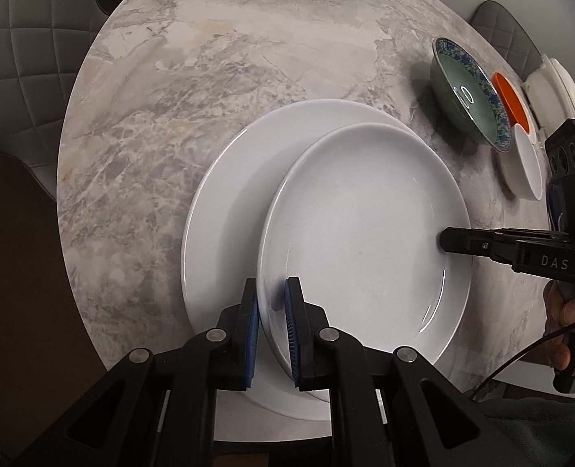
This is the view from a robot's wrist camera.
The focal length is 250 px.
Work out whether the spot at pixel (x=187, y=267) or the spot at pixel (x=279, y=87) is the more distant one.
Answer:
The spot at pixel (x=279, y=87).
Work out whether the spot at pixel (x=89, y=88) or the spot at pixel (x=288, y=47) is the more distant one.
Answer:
The spot at pixel (x=288, y=47).
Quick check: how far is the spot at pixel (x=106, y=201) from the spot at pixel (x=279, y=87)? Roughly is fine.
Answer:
~148 mm.
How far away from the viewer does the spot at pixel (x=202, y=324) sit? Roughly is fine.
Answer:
~119 mm.
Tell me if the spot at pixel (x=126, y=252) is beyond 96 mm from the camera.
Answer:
Yes.
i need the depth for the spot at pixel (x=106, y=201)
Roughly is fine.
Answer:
~130 mm.
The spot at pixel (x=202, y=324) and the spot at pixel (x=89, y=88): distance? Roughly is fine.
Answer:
~195 mm.
